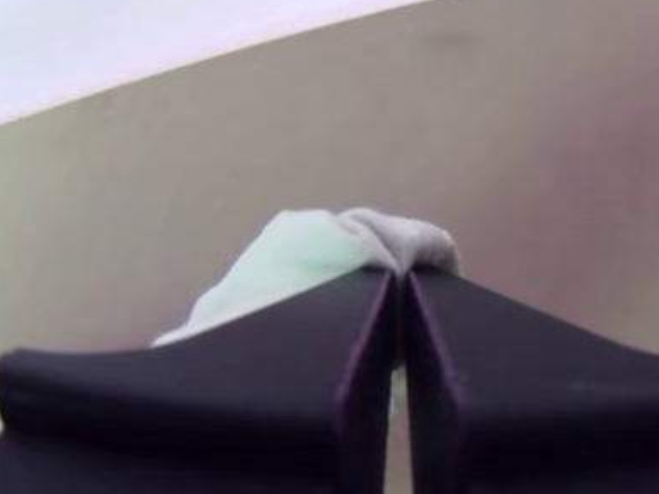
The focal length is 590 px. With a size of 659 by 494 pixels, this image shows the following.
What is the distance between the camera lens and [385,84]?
1.180 ft

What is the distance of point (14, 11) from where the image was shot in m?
0.408

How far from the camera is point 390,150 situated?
0.345 metres

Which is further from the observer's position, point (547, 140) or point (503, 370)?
point (547, 140)

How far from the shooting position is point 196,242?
0.383 meters

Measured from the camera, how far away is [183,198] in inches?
15.72

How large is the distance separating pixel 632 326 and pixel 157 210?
31.2 cm

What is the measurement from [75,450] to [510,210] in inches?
11.38

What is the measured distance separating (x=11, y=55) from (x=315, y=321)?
20.28 inches

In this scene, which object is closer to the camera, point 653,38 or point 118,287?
point 653,38

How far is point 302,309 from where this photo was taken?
0.079m

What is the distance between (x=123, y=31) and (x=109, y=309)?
220mm

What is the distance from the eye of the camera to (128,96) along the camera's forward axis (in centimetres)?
45.5

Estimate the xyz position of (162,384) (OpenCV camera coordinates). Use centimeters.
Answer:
(-1.3, 1.1, 4.5)

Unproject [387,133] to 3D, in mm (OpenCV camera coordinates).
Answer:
(35, -69, 350)

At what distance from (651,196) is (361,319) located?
0.261 m

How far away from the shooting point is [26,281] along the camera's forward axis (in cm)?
44.3

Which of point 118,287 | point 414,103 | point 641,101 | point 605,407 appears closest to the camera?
point 605,407

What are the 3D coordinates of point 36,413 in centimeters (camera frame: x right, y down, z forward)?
(-2.5, 1.5, 4.4)

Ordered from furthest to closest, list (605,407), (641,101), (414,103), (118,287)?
(118,287), (414,103), (641,101), (605,407)

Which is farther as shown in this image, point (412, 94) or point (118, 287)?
point (118, 287)

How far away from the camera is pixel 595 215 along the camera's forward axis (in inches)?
11.24

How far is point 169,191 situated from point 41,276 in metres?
0.142
